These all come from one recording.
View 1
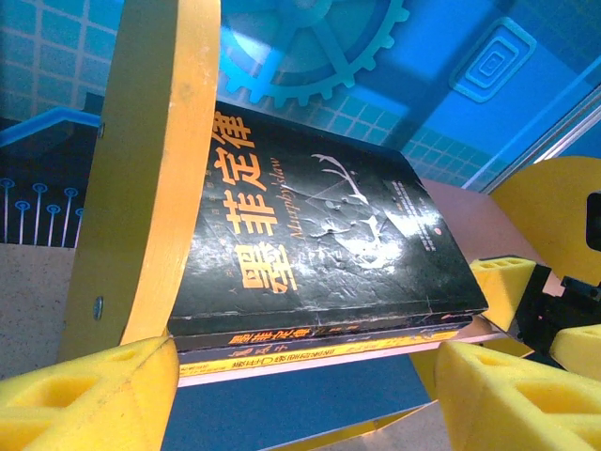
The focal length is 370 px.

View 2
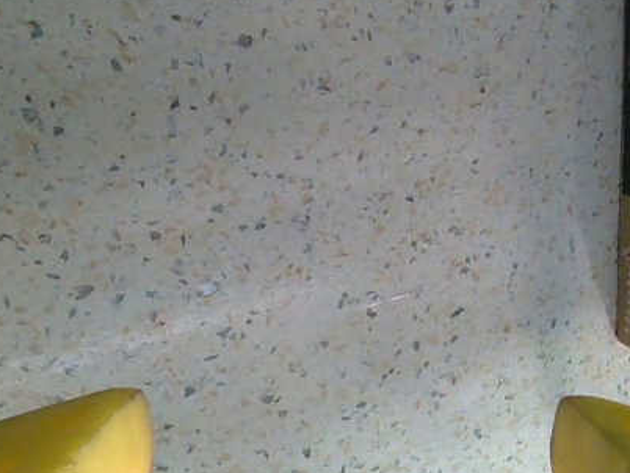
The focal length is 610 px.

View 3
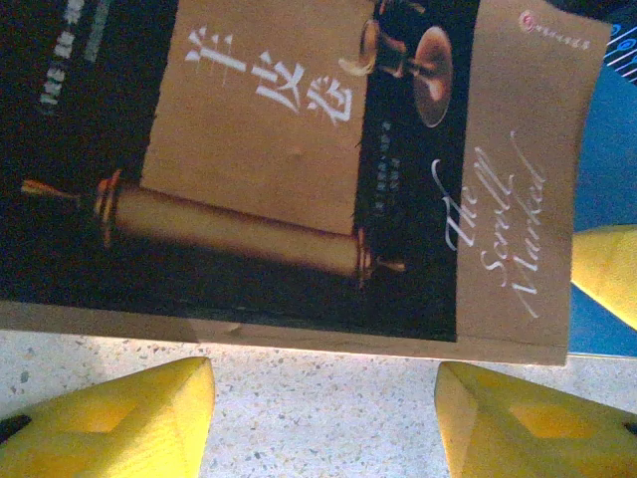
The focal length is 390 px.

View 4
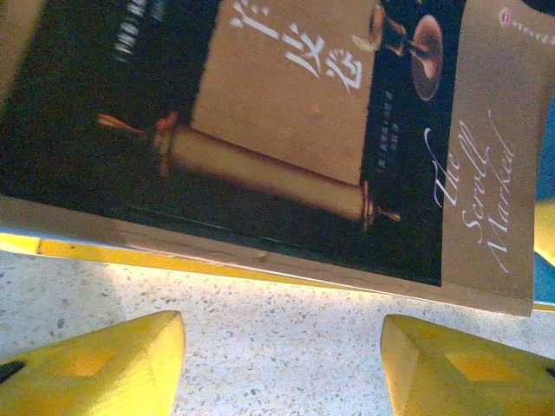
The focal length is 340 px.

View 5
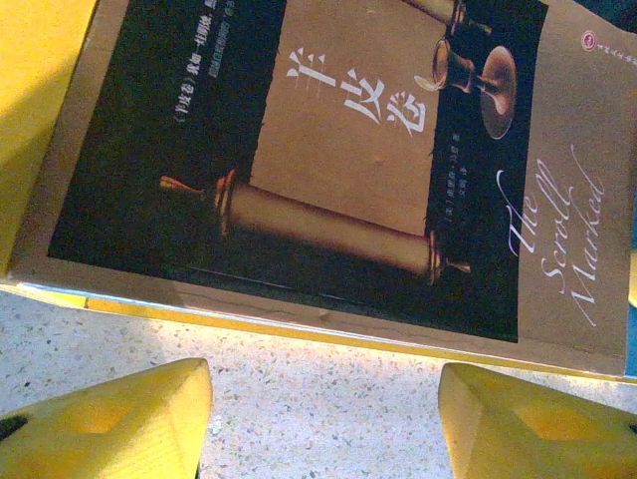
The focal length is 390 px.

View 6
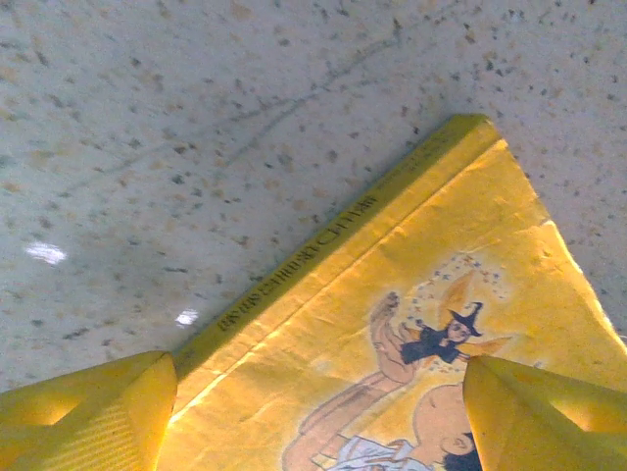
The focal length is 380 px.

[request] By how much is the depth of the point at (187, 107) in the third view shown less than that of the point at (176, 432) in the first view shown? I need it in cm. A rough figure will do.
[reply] 28 centimeters.
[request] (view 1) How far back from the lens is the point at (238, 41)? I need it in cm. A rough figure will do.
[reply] Around 43 centimeters.
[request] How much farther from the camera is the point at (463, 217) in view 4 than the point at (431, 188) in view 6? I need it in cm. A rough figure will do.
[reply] 3 centimeters.
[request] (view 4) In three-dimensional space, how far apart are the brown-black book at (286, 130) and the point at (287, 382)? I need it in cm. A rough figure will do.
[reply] Around 22 centimeters.
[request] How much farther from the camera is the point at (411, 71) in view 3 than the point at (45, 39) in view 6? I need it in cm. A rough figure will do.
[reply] 4 centimeters.
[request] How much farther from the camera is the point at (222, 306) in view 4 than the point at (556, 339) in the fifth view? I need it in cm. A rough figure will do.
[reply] 10 centimeters.
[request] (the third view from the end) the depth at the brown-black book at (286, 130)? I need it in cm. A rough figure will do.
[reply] Around 10 centimeters.
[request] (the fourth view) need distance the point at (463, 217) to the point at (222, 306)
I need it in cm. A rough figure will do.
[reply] Around 17 centimeters.
